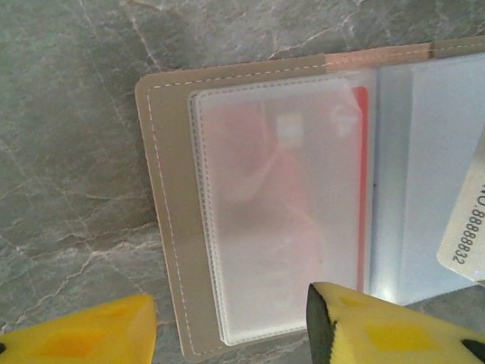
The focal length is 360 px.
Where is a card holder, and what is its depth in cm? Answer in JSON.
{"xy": [281, 145], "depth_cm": 11.2}
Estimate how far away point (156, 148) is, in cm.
10.9
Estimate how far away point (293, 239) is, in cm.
12.3
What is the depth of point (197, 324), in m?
0.135
